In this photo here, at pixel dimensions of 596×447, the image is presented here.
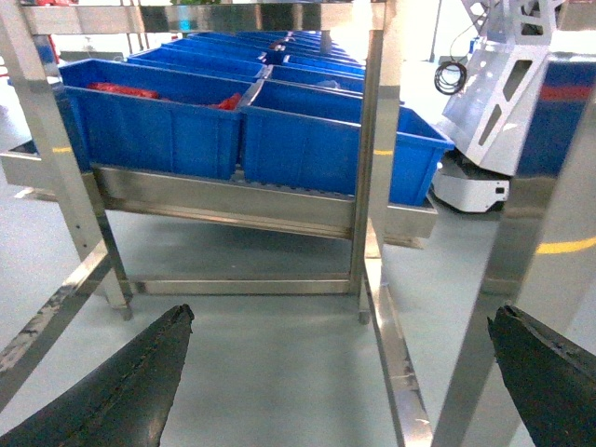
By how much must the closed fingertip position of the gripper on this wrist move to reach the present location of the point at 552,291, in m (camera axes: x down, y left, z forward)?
(0.010, -0.131, 0.107)

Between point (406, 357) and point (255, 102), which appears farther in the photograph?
point (255, 102)

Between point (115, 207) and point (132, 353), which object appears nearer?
point (132, 353)

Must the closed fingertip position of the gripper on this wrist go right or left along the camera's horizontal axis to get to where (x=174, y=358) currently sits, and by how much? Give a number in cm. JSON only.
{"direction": "left", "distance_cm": 4.1}

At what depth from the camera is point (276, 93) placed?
1098mm

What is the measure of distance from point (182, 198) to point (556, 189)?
30.64 inches

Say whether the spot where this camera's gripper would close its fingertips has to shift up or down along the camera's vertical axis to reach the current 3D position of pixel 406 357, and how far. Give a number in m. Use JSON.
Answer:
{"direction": "down", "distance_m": 0.169}

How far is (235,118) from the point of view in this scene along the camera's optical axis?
2.608ft

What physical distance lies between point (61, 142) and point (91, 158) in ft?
0.613

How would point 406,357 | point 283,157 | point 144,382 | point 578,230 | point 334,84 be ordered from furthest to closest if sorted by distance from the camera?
point 334,84 > point 283,157 > point 406,357 > point 578,230 > point 144,382

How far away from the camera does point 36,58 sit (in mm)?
602

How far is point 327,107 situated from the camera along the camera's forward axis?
1.118 m

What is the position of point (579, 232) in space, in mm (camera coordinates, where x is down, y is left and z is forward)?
(0, -141, 188)

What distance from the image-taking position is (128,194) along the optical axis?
0.845 m

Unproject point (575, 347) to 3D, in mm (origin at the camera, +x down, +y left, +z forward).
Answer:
(24, -57, 77)

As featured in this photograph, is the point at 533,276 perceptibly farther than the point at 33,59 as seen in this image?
No

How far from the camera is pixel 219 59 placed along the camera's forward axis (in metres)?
1.422

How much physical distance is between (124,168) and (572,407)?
89.1cm

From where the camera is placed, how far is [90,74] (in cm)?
100.8

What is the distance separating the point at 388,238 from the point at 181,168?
20.43 inches

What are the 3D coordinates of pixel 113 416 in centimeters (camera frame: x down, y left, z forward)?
(3.5, 3.6, 7.1)

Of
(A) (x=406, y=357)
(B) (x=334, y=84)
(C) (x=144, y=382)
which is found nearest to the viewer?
(C) (x=144, y=382)

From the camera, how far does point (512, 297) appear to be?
21.6 centimetres

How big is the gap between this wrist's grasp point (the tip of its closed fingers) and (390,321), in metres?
0.571

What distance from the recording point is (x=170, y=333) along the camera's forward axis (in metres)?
0.091

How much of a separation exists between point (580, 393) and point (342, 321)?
0.856 m
